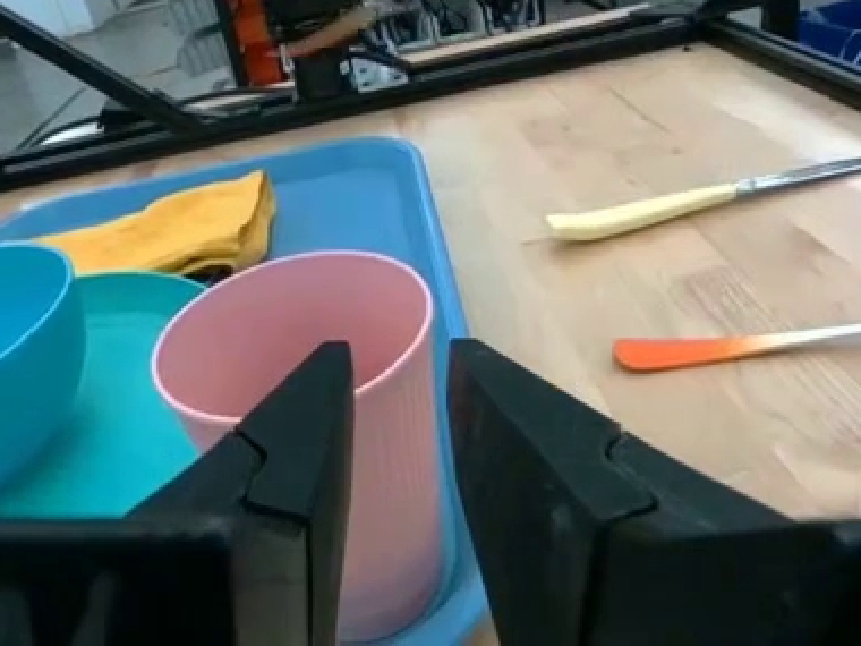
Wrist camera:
Which direction, left or right, would the handle at pixel (606, 223) need to go to end up on the other side of the pink cup at pixel (313, 298) as seen by the camera? Left.
To stop the pink cup at pixel (313, 298) from being pushed sideways into the handle at pixel (606, 223), which side of the pink cup at pixel (313, 298) should a stopper go on, left or right, as the camera sees it? Right.
If this were one lens of a stereo pair, which would show the smaller disparity between left and right images: the pink cup at pixel (313, 298) or the handle at pixel (606, 223)? The handle.
